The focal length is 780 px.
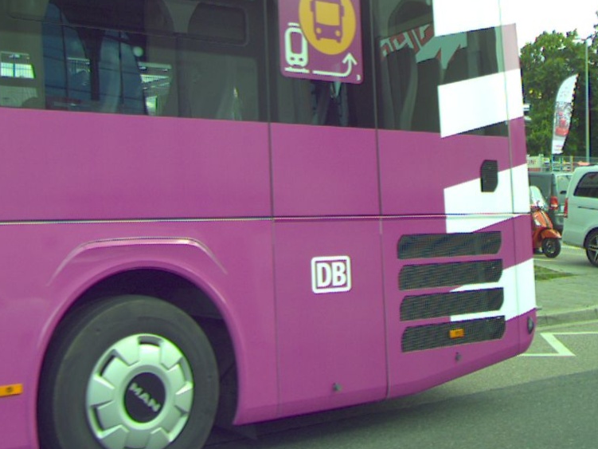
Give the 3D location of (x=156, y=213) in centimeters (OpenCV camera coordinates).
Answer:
(-75, -6, 407)

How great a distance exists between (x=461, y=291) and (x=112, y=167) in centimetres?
275

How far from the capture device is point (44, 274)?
3653 millimetres

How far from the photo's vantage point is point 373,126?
4988 millimetres

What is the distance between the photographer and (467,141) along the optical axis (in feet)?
18.2

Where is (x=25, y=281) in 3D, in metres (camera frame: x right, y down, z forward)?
(-1.28, 0.26, 3.59)

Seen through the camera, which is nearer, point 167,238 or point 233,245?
point 167,238

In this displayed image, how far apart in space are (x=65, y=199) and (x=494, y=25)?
11.3 feet

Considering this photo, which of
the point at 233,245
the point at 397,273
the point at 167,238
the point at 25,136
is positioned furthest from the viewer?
the point at 397,273

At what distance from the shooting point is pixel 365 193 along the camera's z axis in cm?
493

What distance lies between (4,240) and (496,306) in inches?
137

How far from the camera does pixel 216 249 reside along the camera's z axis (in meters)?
4.23

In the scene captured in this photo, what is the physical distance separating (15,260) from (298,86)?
2.13 meters

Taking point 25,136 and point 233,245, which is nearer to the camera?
point 25,136

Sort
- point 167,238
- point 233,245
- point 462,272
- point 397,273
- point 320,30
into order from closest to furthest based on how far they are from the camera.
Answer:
point 167,238
point 233,245
point 320,30
point 397,273
point 462,272

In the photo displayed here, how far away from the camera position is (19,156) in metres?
3.63

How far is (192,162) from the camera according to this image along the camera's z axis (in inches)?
165

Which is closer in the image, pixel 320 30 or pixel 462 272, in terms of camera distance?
pixel 320 30

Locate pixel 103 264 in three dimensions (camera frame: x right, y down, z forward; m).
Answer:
(-0.98, 0.19, 3.86)

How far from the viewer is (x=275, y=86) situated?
4.76 meters

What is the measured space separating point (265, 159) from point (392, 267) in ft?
3.97

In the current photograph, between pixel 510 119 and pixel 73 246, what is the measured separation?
3.40 m

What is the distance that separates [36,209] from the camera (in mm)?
3663
